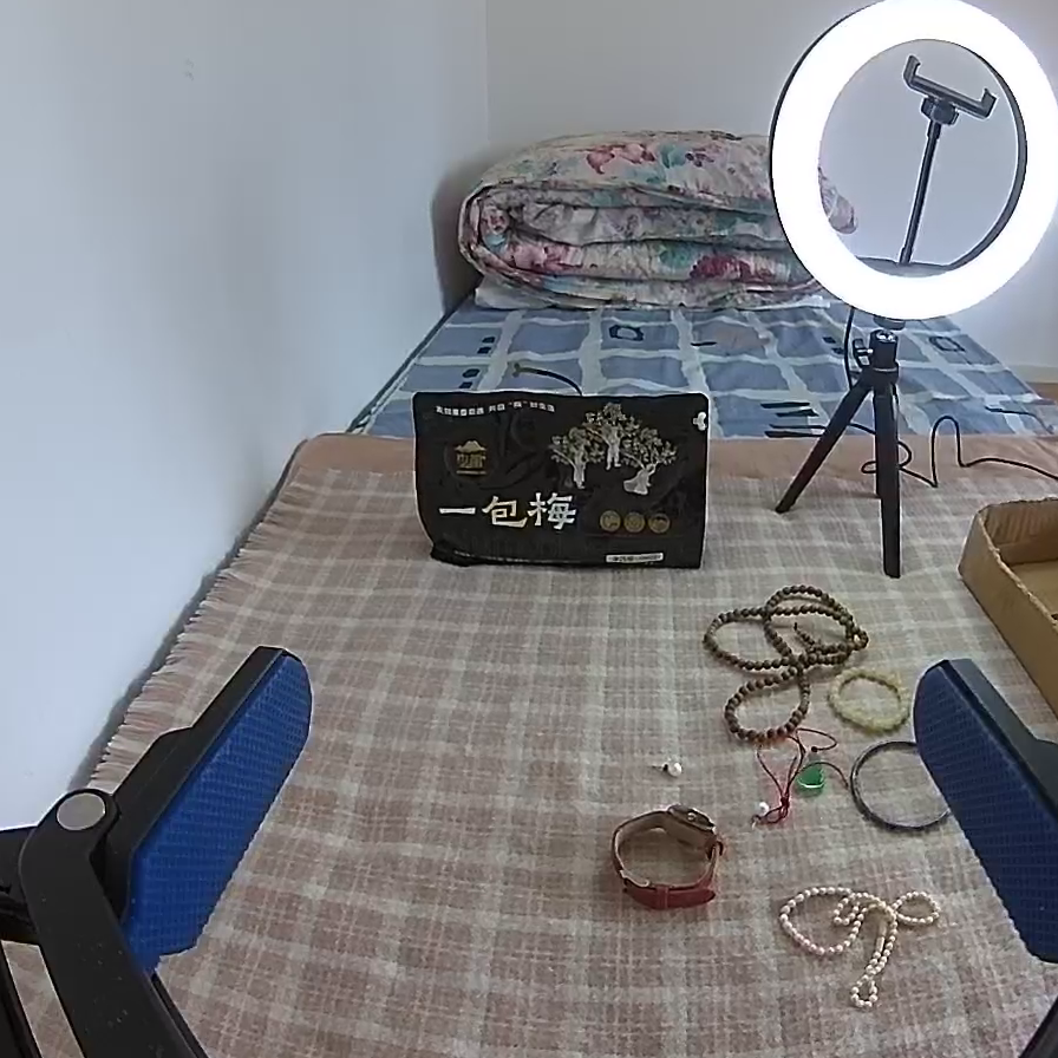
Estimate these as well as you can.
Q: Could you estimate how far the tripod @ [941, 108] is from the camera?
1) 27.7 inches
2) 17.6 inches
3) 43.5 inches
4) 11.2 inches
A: 2
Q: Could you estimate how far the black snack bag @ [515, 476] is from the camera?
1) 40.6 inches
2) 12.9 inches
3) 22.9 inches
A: 3
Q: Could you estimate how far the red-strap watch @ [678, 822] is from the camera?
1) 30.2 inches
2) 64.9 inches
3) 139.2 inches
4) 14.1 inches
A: 4
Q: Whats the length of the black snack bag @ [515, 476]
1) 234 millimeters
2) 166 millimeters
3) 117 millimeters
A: 1
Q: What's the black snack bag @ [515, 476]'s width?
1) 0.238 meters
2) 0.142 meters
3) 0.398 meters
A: 2
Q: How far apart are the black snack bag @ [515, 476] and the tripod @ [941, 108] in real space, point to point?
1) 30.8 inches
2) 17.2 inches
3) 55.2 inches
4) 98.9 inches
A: 2
